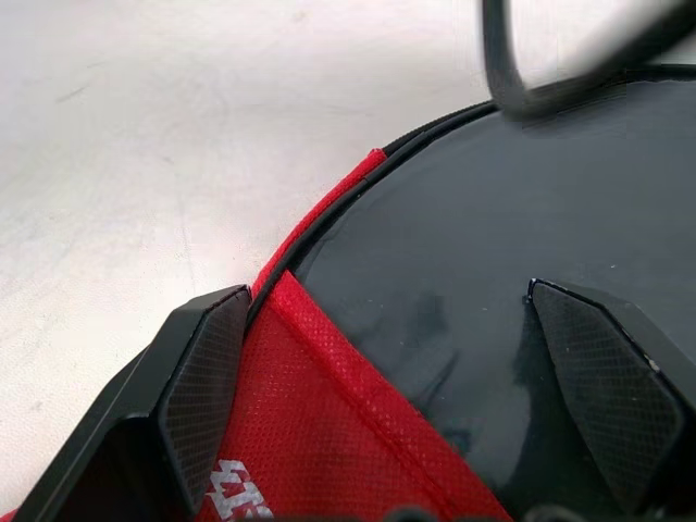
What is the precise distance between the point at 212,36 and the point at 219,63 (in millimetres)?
23

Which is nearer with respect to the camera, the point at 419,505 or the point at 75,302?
the point at 419,505

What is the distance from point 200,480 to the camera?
0.227ft

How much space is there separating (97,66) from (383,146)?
13.9cm

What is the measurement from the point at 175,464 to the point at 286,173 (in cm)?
9.8

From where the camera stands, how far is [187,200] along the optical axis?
0.452ft

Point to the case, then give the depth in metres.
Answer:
(327, 436), 0.086 metres

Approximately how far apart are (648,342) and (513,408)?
0.032m

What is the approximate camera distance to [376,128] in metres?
0.148

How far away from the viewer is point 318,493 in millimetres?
81

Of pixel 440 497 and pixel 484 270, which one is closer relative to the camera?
pixel 440 497

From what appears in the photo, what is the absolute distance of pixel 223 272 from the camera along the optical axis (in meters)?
0.120

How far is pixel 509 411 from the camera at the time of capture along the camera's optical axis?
0.091m

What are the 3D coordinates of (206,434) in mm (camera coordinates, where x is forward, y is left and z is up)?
(73, 23, -30)

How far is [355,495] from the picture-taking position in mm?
80

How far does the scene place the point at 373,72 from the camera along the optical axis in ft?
0.563

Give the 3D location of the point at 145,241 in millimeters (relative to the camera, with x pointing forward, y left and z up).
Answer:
(129, 59, 6)
